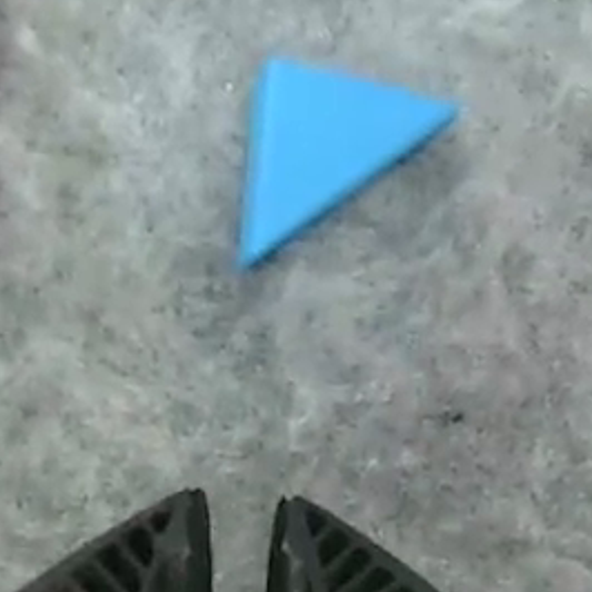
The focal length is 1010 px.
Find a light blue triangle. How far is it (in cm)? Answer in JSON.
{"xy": [323, 145], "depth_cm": 16.8}
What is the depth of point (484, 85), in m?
0.19
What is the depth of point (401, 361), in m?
0.17
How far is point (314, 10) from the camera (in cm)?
17.9
